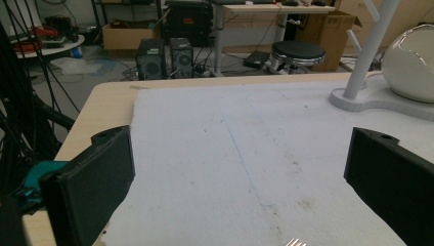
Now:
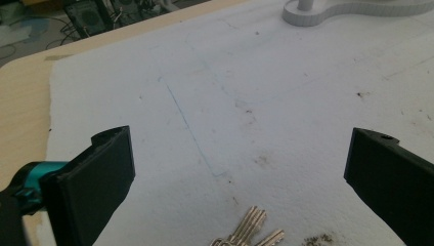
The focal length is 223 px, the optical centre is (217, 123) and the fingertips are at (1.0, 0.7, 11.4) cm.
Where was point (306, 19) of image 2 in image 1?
[350, 105]
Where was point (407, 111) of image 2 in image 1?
out of view
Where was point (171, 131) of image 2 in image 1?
[228, 162]
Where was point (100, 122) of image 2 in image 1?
[170, 142]
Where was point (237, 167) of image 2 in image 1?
[283, 204]
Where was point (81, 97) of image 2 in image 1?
[157, 120]
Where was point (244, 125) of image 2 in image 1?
[290, 172]
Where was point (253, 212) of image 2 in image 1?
[294, 243]
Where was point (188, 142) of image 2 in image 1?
[241, 174]
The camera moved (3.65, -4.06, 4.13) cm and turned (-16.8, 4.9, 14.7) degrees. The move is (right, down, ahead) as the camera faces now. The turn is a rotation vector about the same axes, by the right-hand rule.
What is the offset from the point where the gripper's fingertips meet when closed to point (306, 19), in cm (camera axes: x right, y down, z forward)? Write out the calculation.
In image 1: (350, 105)
Lens distortion: small
With the camera's turn undone = (350, 105) rotated by (16.8, -4.9, -14.7) degrees = (318, 5)
Disparity in y = 5 - 19 = -14 px
Pixels from centre = 5 - 123 = -118 px
Depth = (focal length * move down - pixels from centre * move ahead) / disparity = (223 * (-4.06) - (-118) * 4.13) / (-14) = (-905.38 - (-487.34)) / (-14) = -418.04 / (-14) = 29.9 cm
Right of the camera: about 12.1 cm
Down from the camera: about -13.9 cm
Offset = (right, down, depth) - fingertips = (12.1, -13.9, 29.9) - (1.0, 0.7, 11.4) = (11.1, -14.6, 18.5) cm
If I closed now, would that point be between the fingertips? no
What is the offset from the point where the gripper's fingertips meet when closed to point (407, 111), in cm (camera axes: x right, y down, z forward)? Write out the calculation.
In image 1: out of view, so can't triangulate
Depth: about 20.8 cm
Right of the camera: about 18.0 cm
Down from the camera: about -1.1 cm
Offset = (right, down, depth) - fingertips = (18.0, -1.1, 20.8) - (1.0, 0.7, 11.4) = (17.0, -1.8, 9.4) cm
If I closed now, would that point be between the fingertips? no
